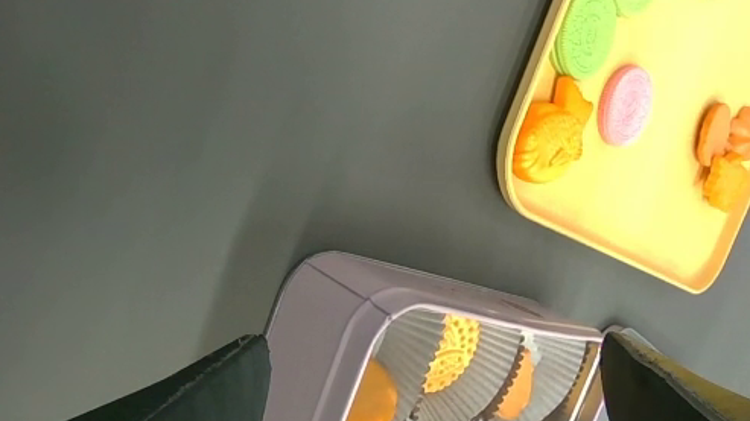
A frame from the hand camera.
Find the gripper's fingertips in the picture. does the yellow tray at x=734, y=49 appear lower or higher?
Higher.
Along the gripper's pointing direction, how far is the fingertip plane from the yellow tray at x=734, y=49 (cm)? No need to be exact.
30 cm.
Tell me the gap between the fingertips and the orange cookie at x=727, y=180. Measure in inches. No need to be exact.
14 in.
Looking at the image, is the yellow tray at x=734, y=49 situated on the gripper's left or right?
Right.
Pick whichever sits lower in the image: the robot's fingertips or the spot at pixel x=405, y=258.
The robot's fingertips.
